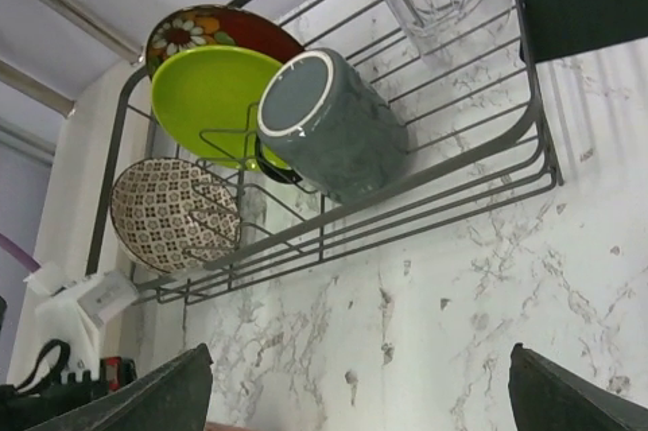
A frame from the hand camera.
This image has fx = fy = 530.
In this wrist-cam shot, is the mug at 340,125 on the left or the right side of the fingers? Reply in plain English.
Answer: Relative to the end effector, the mug at 340,125 falls on the left.
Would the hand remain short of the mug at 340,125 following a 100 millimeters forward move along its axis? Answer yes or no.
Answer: yes
